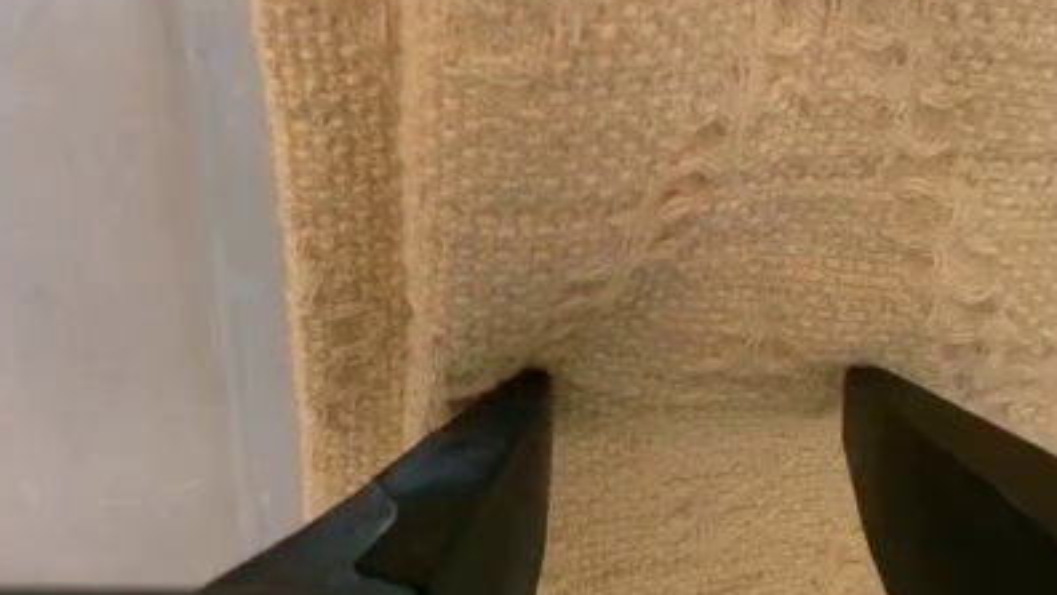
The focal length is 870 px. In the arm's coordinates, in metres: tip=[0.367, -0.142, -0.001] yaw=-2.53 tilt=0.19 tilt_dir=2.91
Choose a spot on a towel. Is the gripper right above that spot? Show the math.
Towel: pixel (676, 369)
Spot straight below the gripper: (686, 401)
Error right in the image ~ -0.002 m
Error up in the image ~ 0.005 m
Image right, in the arm's axes = (cos(yaw), sin(yaw)) = (cos(-2.53), sin(-2.53)) = (-0.819, -0.574)
Image up, in the arm's axes = (-sin(yaw), cos(yaw)) = (0.574, -0.819)
Move = error right * image right + error up * image up = -0.002 * (-0.819, -0.574) + 0.005 * (0.574, -0.819) = (0.005, -0.003) m
Target = tip + move = (0.367, -0.142) + (0.005, -0.003) = (0.372, -0.145) m
Length of the move = sqrt(0.005**2 + (-0.003)**2) = 0.006 m
Lined up (within 0.02 m)? 0.006 < 0.02, so yes
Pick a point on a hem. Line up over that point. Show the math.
Hem: pixel (334, 193)
Spot straight below the gripper: (686, 401)
Error right in the image ~ -0.041 m
Error up in the image ~ 0.031 m
Image right, in the arm's axes = (cos(yaw), sin(yaw)) = (cos(-2.53), sin(-2.53)) = (-0.819, -0.574)
Image up, in the arm's axes = (-sin(yaw), cos(yaw)) = (0.574, -0.819)
Move = error right * image right + error up * image up = -0.041 * (-0.819, -0.574) + 0.031 * (0.574, -0.819) = (0.051, -0.002) m
Target = tip + move = (0.367, -0.142) + (0.051, -0.002) = (0.418, -0.144) m
Length of the move = sqrt(0.051**2 + (-0.002)**2) = 0.051 m
Lined up to begin with (within 0.02 m)? 0.051 >= 0.02, so no
